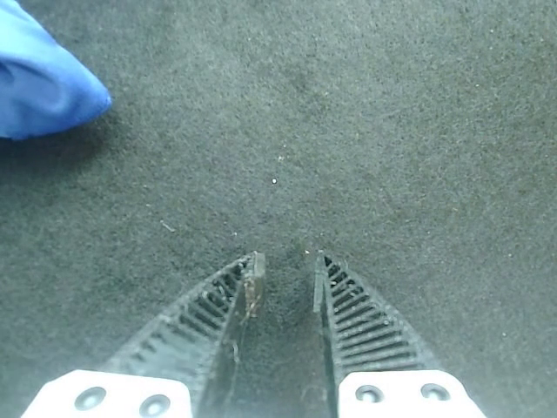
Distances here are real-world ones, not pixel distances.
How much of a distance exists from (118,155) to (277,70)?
0.063m

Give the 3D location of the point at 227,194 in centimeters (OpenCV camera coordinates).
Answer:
(-2.1, -0.5, 13.7)

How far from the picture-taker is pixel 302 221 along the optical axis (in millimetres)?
137

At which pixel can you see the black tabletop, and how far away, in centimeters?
(392,131), 14.0 centimeters

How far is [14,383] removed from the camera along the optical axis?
0.125 m

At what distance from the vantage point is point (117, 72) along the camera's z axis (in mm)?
140

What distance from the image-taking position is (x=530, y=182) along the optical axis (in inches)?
5.54

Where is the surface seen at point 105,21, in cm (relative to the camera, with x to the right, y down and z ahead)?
(-6.4, -6.7, 14.0)

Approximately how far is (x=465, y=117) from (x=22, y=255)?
0.161 meters

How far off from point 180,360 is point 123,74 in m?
0.101

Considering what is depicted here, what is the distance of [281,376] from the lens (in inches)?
5.24

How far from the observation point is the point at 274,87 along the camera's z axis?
0.141 metres

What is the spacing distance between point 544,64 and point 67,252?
179mm

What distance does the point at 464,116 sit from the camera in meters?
0.142

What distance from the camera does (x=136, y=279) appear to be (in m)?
0.134
